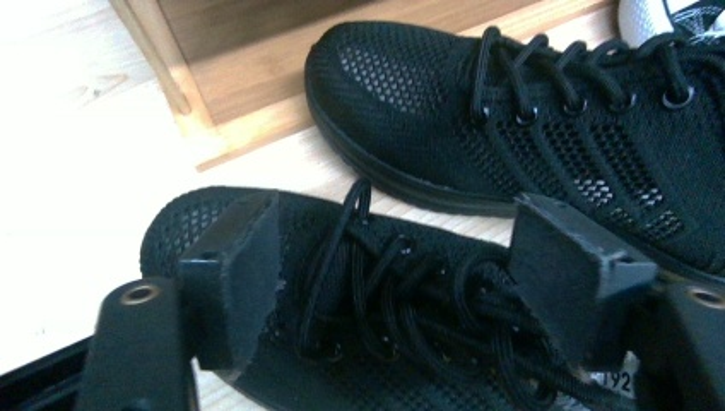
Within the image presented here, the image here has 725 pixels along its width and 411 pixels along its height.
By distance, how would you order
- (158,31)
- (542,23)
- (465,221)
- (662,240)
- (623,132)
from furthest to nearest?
(542,23)
(158,31)
(465,221)
(662,240)
(623,132)

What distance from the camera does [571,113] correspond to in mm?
150

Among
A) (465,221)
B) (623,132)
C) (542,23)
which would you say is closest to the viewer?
(623,132)

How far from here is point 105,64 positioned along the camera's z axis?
0.25 m

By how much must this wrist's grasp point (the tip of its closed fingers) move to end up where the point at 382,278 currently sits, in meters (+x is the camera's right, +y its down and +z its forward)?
(-0.002, 0.021, 0.034)

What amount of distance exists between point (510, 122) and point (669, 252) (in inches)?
3.96

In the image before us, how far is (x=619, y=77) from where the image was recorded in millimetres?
140

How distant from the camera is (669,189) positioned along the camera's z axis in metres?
0.15

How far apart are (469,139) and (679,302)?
0.394 ft

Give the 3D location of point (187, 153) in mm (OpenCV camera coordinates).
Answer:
(-108, -32, 228)

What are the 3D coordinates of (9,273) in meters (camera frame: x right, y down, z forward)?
(-0.188, 0.036, 0.196)

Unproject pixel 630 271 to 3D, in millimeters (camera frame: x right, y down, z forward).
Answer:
(49, 12, 67)

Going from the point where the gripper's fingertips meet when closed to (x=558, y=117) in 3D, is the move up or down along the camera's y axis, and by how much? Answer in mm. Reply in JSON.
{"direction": "up", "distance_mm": 44}

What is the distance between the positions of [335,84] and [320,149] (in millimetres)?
53

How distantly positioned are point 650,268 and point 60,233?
0.26 m

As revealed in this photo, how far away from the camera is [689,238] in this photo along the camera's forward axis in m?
0.16

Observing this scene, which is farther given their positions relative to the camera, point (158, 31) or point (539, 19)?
point (539, 19)

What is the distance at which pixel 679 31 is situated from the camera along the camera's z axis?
9.63 inches

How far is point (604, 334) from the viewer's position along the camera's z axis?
0.07 metres

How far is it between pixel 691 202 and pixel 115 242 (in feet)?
0.91

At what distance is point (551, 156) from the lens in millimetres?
162

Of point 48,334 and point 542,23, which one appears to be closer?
point 48,334

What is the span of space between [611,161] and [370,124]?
10.9 cm

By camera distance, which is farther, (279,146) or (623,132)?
(279,146)

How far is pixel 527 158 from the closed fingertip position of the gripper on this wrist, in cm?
8.9

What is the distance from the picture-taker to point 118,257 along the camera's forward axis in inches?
7.97

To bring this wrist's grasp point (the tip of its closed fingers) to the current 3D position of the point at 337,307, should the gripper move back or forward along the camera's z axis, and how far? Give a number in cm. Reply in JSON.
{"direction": "forward", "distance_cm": 3.9}
